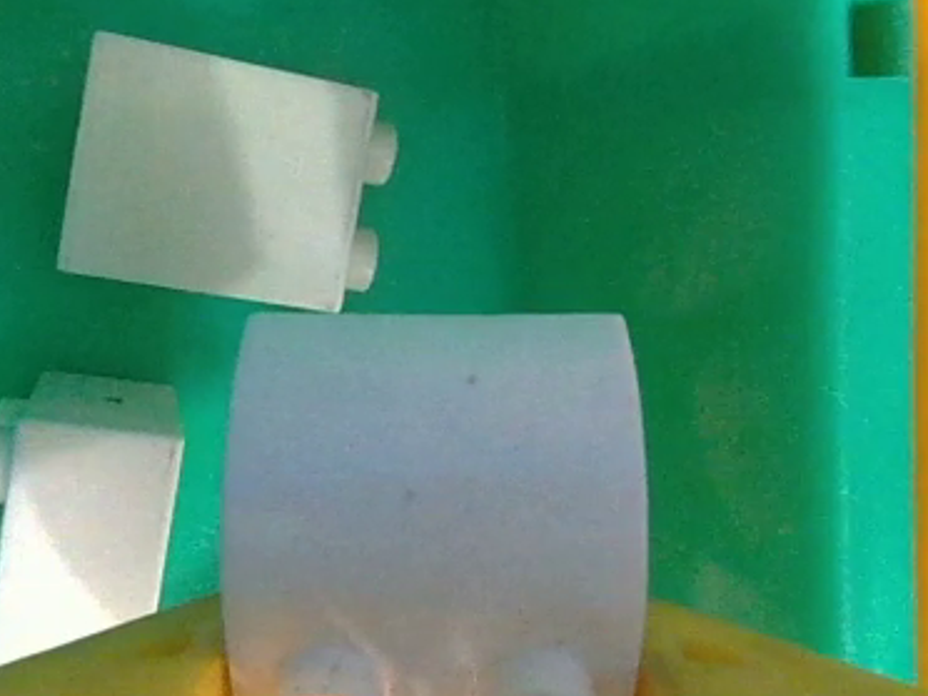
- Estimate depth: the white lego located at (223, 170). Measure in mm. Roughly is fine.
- 130 mm.
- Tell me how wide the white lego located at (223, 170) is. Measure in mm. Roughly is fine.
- 38 mm.
